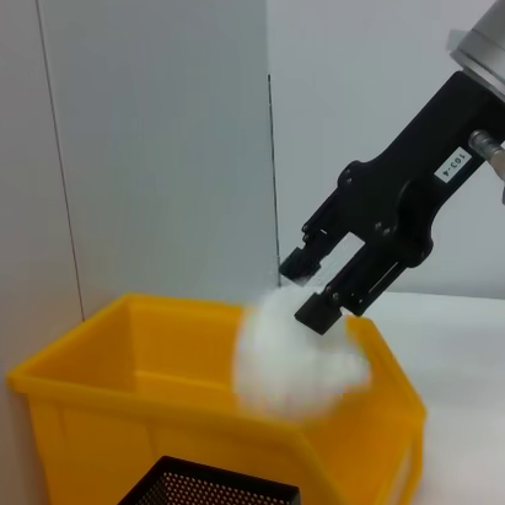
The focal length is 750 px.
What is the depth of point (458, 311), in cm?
76.4
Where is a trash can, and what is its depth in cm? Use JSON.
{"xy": [150, 385], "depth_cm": 55.6}
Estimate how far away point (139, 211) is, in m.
0.578
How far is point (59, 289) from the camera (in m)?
0.489
